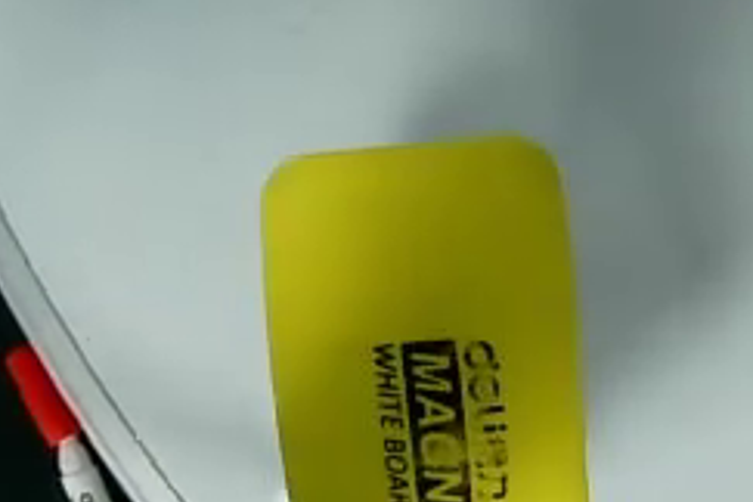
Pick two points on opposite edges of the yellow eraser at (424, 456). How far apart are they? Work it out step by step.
Physical size: about 4.6 cm
Edges: (287, 469), (584, 442)
Size in the image = sqrt((584 - 287)^2 + (469 - 442)^2) = 298 px
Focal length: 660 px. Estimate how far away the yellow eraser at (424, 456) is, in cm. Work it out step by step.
Distance = focal length * physical size / size in the image = 660 * 4.6 / 298 = 10.2 cm
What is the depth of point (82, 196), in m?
0.198
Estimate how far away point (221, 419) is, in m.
0.194
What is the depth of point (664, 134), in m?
0.185
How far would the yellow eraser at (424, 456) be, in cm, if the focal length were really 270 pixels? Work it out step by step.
Distance = focal length * physical size / size in the image = 270 * 4.6 / 298 = 4.2 cm
